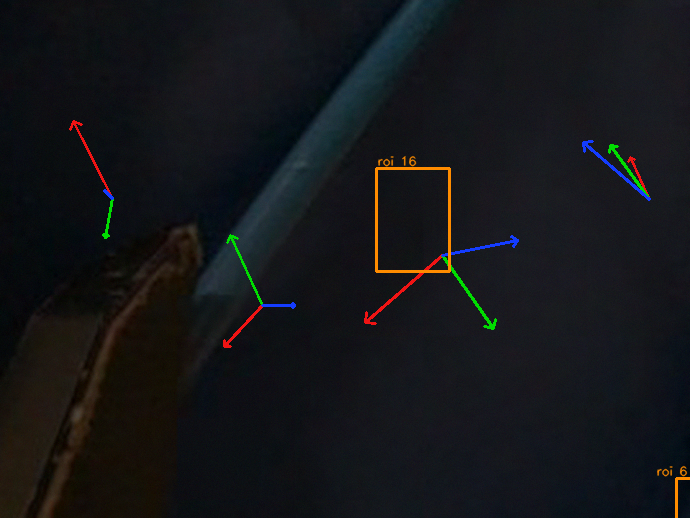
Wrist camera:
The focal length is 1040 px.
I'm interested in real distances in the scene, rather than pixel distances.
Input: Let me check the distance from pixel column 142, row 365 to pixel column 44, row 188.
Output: ~27mm
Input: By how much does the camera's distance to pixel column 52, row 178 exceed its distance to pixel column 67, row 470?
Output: ~31mm
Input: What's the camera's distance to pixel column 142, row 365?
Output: ~88mm
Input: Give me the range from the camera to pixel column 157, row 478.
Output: ~91mm
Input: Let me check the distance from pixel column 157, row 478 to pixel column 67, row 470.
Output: ~17mm
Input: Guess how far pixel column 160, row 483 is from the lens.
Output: ~92mm
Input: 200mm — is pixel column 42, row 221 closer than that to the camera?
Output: Yes
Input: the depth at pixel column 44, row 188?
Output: ~106mm
